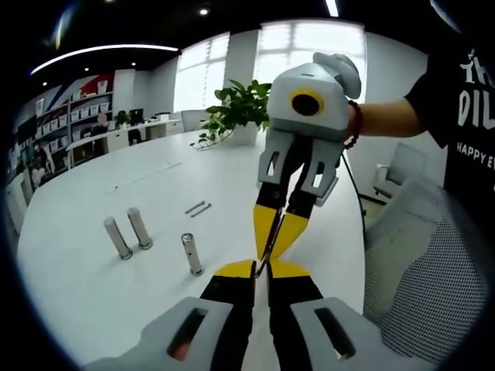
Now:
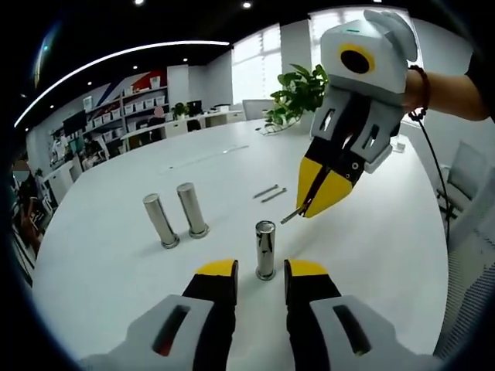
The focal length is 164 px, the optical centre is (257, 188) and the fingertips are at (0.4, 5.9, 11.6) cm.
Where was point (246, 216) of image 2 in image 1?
[179, 229]
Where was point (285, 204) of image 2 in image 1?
[209, 219]
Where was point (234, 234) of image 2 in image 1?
[172, 244]
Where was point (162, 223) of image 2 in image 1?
[119, 241]
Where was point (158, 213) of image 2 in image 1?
[116, 233]
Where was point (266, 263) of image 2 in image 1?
[195, 263]
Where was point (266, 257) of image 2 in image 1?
[193, 258]
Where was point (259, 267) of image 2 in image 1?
[190, 265]
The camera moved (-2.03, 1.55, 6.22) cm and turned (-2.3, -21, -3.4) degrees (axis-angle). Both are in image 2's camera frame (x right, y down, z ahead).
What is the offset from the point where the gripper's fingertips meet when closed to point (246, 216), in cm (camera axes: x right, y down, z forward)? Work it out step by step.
In image 1: (179, 229)
Lens distortion: small
Without the rotation = (179, 229) rotated by (2.3, 21, 3.4) degrees = (243, 216)
Parallax in x = 243 − 246 = -3 px, too small to triangulate
Depth by eye ≈ 21.9 cm
Right of the camera = (x − centre x) × depth ÷ focal length = (246 − 257) × 21.9 ÷ 164 = -1.5 cm
Down from the camera = (y − centre y) × depth ÷ focal length = (216 − 188) × 21.9 ÷ 164 = 3.7 cm
Offset = (right, down, depth) − fingertips = (-1.5, 3.7, 21.9) − (0.4, 5.9, 11.6) = (-1.9, -2.2, 10.3) cm
Would closing now pinch that exact spot? no
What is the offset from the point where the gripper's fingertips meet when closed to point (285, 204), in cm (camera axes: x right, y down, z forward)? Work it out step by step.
In image 1: (209, 219)
Lens distortion: too large to triangulate
Depth by eye ≈ 23.9 cm
Right of the camera = (x − centre x) × depth ÷ focal length = (285 − 257) × 23.9 ÷ 164 = 4.1 cm
Down from the camera = (y − centre y) × depth ÷ focal length = (204 − 188) × 23.9 ÷ 164 = 2.3 cm
Offset = (right, down, depth) − fingertips = (4.1, 2.3, 23.9) − (0.4, 5.9, 11.6) = (3.7, -3.6, 12.3) cm
Would closing now pinch that exact spot? no
